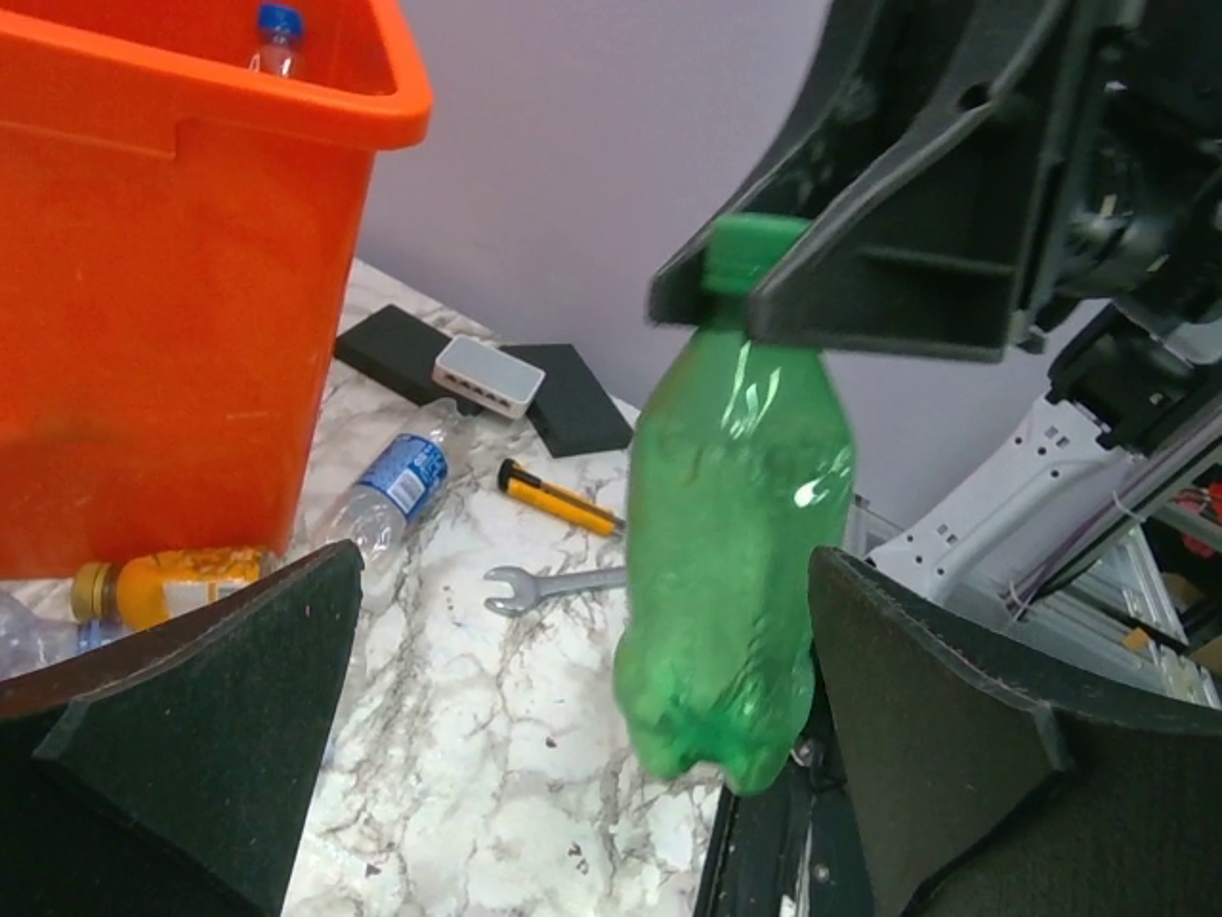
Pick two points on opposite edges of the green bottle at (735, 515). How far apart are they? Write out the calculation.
Physical size ~ 14.1 cm
Opposite edges: (701, 759), (778, 218)
Apparent size = sqrt((778 - 701)**2 + (759 - 218)**2) = 546 px
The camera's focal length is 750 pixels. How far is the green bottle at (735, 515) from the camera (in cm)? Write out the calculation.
Depth = focal length * physical size / apparent size = 750 * 14.1 / 546 = 19.4 cm
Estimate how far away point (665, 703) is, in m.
0.200
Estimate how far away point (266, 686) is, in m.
0.109
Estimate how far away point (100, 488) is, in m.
0.469
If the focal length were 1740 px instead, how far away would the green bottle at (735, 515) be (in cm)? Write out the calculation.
Depth = focal length * physical size / apparent size = 1740 * 14.1 / 546 = 44.9 cm
